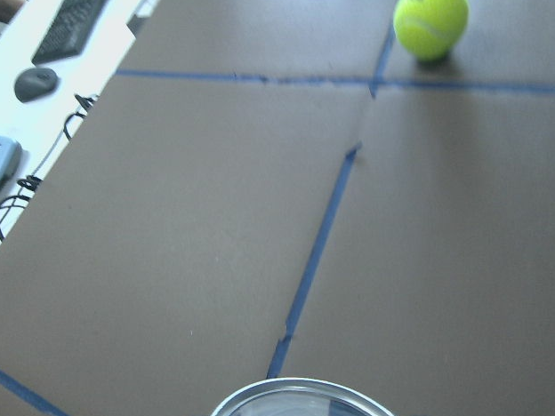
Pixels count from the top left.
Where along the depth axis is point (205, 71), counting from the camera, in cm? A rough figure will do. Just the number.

55

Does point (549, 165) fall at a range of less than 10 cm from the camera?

nope

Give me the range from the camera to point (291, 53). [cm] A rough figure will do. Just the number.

51

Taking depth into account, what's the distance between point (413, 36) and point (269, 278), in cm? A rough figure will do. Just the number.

26

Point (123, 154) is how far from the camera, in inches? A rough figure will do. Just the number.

21

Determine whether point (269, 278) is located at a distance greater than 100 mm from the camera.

yep

